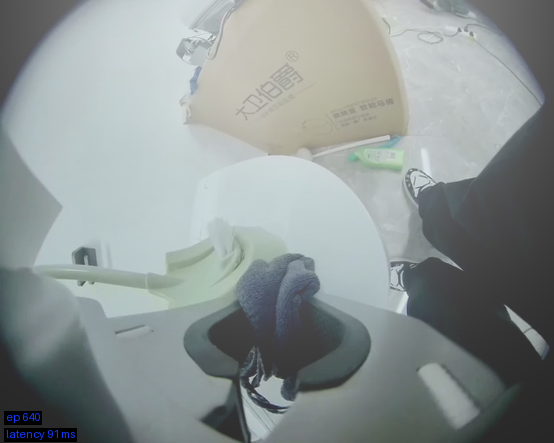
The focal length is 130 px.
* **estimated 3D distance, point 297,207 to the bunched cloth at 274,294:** 8.6 cm
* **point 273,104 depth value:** 39.5 cm
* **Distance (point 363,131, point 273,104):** 38.8 cm
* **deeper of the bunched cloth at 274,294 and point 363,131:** point 363,131
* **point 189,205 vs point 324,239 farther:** point 189,205
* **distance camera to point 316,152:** 65.7 cm
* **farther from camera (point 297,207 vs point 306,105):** point 306,105
